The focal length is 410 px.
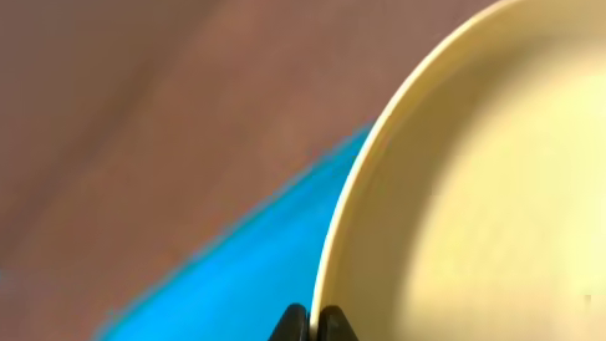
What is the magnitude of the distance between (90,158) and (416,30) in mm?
422

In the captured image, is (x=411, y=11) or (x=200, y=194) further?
(x=200, y=194)

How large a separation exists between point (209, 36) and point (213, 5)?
0.035m

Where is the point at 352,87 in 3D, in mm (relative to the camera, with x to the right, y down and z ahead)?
(36, -60, 294)

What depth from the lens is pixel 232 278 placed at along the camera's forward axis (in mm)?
318

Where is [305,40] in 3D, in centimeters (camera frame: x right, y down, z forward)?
(0.2, -10.6, 33.3)

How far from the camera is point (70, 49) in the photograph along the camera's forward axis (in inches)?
17.98

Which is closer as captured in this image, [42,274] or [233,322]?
[233,322]

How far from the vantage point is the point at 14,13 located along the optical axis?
1.319ft

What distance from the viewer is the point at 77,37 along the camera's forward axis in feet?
1.472

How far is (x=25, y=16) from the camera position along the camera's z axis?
40.9 centimetres

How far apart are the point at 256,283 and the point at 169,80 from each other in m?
0.253

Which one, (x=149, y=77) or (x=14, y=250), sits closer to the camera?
(x=149, y=77)

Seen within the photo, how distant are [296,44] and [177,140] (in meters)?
0.158

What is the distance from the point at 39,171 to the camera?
59.4 cm

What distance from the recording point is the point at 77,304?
453 mm

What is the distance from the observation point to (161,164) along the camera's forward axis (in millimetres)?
414

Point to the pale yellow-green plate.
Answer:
(536, 205)
